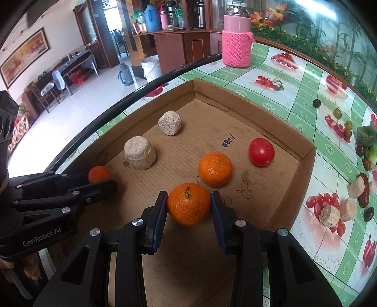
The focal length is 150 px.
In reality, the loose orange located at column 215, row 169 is 3.2 cm wide.
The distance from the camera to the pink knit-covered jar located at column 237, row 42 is 24.5 cm.
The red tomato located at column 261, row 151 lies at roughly 13.4 cm from the camera.
